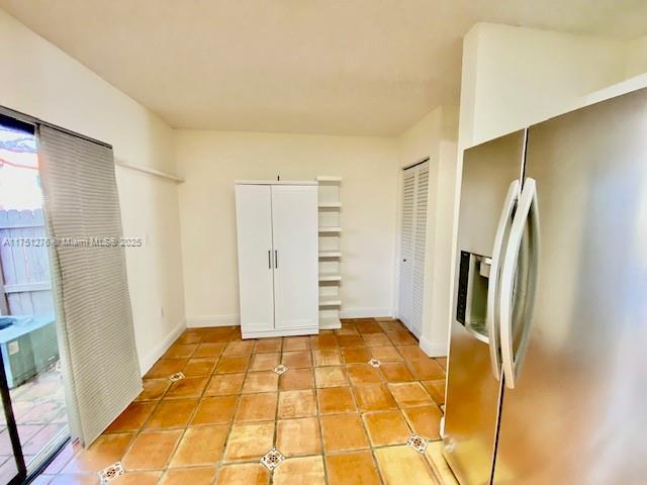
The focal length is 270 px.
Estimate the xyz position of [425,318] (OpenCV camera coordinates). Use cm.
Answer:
(106, 80, 285)

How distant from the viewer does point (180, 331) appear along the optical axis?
10.7 ft

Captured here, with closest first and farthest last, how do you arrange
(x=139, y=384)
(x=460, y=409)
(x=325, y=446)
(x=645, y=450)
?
(x=645, y=450)
(x=460, y=409)
(x=325, y=446)
(x=139, y=384)

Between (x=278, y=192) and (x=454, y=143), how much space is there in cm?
181

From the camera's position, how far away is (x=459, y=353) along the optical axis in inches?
55.8

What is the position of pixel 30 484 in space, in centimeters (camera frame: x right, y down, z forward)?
(-158, 131, 147)

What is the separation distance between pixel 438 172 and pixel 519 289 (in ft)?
6.05

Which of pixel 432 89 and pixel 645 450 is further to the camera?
pixel 432 89

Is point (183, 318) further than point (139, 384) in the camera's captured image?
Yes

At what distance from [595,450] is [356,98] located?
246 cm

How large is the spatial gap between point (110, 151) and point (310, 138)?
209cm

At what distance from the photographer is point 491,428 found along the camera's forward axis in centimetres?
119

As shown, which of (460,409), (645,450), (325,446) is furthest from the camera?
(325,446)

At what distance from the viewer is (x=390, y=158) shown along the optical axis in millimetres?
3545

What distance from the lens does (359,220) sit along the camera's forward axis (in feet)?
11.8

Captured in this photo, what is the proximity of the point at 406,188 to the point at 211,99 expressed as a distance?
2.30 metres

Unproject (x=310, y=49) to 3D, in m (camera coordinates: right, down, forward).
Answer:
(-0.08, -1.17, 1.64)

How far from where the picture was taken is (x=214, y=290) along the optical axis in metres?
3.46

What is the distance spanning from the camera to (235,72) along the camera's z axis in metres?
1.91

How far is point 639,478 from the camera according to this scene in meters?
0.71

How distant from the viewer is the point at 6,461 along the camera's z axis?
1.46 metres

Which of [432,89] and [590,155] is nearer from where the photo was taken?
[590,155]

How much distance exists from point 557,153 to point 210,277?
3443 millimetres
